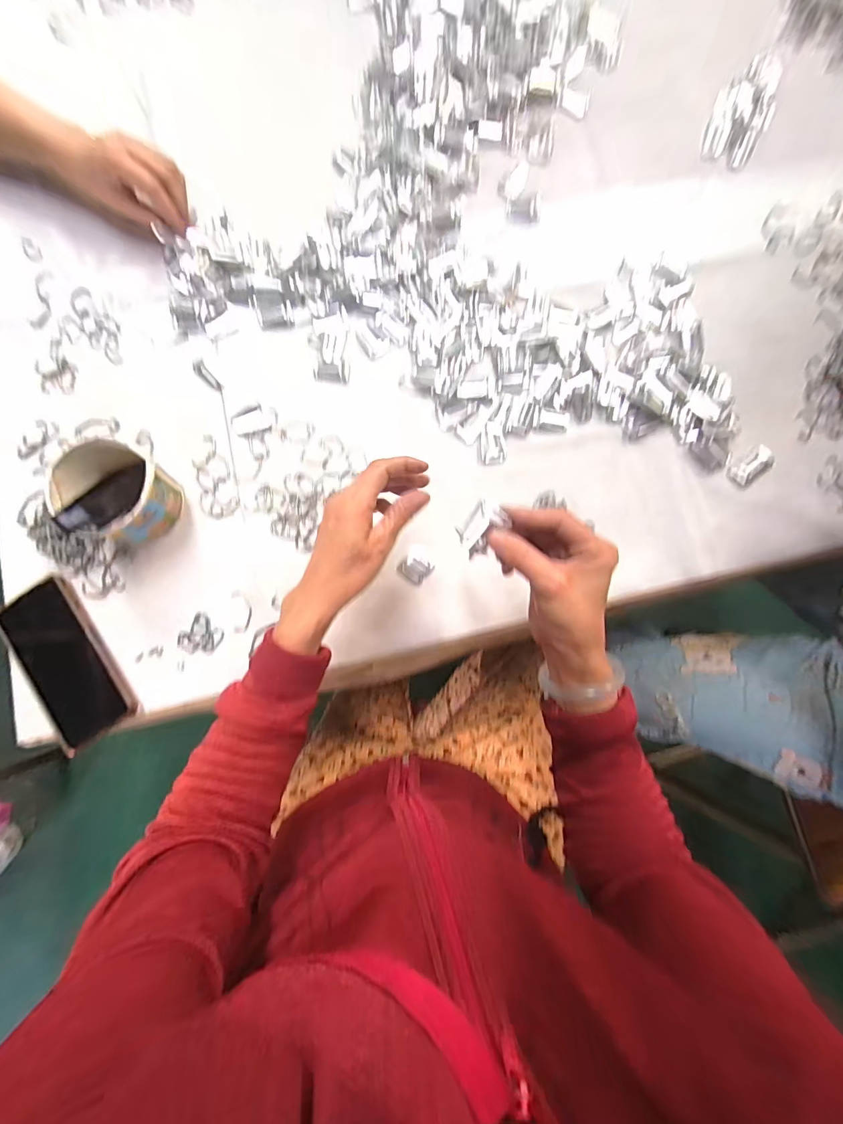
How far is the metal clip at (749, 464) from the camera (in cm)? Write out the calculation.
Edge pixels: (729, 481), (768, 448)
Actual span ≈ 5.8 cm
Span in pixels = √((768 − 729)² + (481 − 448)²) = 51 px
Focal length ≈ 410 px
Depth = focal length × actual span / span in pixels = 410 × 5.8 / 51 = 46.6 cm
